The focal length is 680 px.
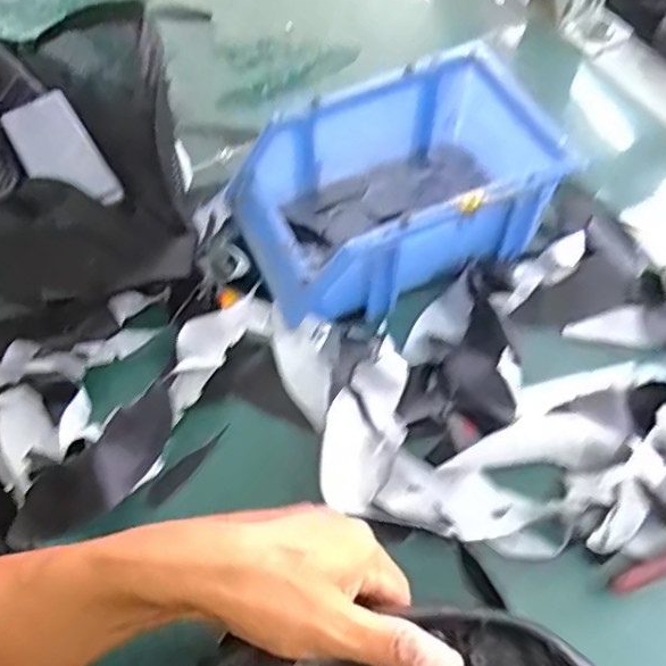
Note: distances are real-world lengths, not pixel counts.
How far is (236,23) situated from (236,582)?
55.0 centimetres

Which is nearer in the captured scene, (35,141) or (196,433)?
(196,433)

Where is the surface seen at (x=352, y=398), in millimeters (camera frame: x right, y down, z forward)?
(9, 37, 382)

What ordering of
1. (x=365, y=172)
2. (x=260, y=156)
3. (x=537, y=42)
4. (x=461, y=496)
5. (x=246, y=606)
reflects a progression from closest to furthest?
(x=246, y=606) → (x=461, y=496) → (x=260, y=156) → (x=365, y=172) → (x=537, y=42)

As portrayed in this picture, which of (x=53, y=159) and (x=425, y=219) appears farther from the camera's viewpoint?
(x=53, y=159)

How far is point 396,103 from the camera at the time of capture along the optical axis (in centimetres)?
46.0

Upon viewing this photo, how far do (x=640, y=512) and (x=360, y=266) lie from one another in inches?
7.45

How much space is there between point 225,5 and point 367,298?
39.6cm

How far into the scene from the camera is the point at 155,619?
0.878ft

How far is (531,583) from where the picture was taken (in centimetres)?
35.1

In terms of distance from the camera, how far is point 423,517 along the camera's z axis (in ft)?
1.199

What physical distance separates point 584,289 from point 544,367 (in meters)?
0.054

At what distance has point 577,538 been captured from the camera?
36.0 centimetres

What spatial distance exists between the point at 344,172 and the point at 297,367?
15.3 centimetres

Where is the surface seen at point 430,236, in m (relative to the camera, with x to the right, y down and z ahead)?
(0.052, -0.053, 0.402)

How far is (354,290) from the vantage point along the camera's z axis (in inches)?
16.14

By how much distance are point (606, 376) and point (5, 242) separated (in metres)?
0.368

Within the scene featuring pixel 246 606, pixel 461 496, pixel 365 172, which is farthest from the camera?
pixel 365 172

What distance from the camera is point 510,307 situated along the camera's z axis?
16.93 inches

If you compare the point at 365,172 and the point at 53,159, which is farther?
the point at 365,172

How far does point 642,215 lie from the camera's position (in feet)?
1.584

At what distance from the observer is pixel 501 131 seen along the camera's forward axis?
465 millimetres

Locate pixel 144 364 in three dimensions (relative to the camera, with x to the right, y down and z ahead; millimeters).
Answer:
(-124, 21, 432)
